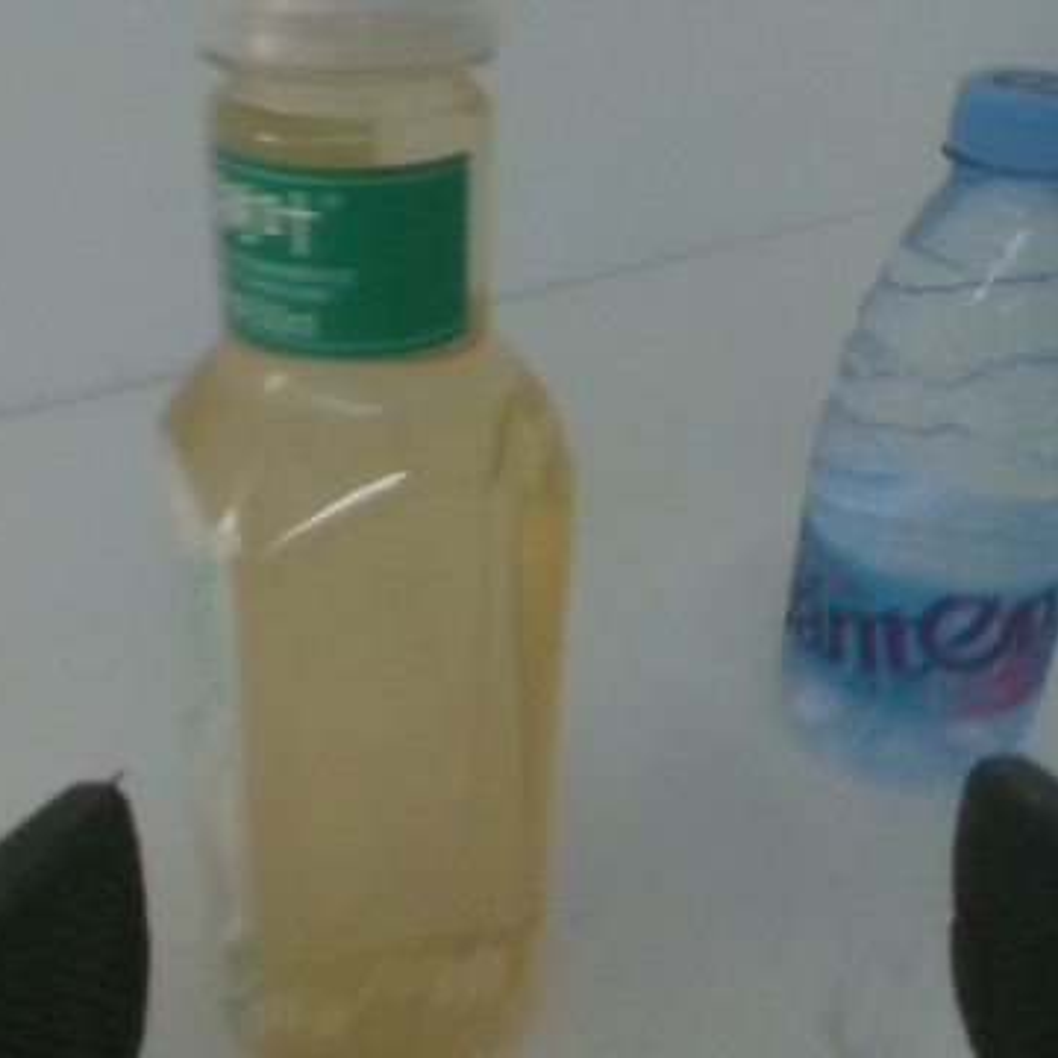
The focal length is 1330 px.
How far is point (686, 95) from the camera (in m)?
0.612
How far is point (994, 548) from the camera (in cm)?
29.4
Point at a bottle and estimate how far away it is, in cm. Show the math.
Position in the image: (965, 421)
Opposite edges: (891, 780), (1039, 73)
Span in pixels = sqrt((1039 - 891)**2 + (780 - 73)**2) = 722 px
Actual span ~ 16.5 cm
Distance = focal length * actual span / span in pixels = 1330 * 16.5 / 722 = 30.4 cm
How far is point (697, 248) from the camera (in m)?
0.663
